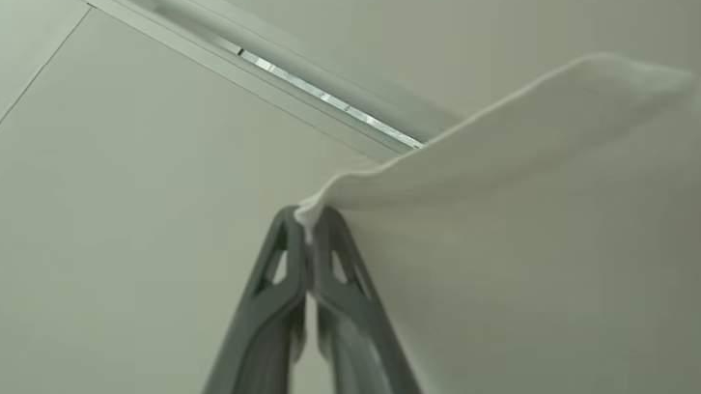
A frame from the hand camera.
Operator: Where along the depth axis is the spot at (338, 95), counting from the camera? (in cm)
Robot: 47.0 cm
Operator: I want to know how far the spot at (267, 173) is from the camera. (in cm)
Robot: 46.5 cm
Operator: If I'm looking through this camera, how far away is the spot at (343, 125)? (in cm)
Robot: 46.5 cm
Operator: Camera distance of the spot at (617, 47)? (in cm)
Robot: 47.0 cm
